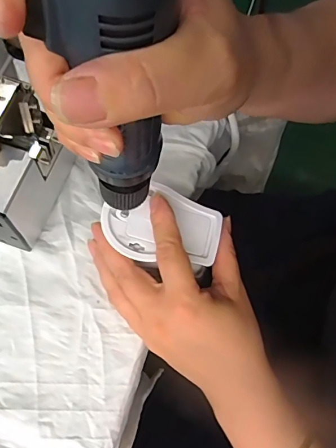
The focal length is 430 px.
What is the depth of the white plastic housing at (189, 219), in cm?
31.8
